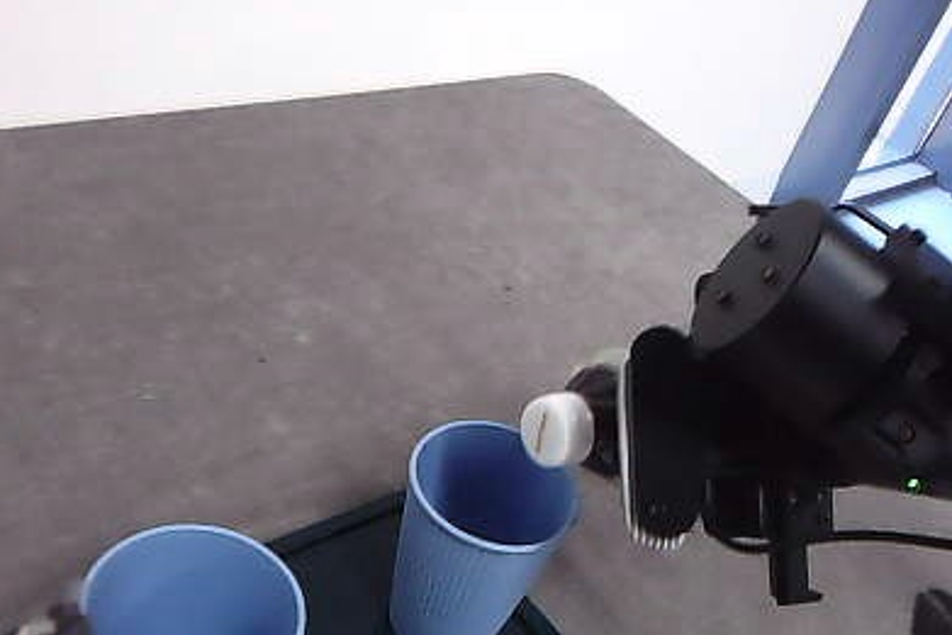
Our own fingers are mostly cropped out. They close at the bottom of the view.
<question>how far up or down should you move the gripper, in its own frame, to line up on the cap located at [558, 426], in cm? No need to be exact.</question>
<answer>down by 11 cm</answer>
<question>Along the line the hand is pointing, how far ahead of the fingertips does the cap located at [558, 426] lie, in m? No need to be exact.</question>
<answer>0.30 m</answer>
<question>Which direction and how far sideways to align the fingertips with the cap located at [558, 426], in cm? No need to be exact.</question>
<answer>right by 2 cm</answer>
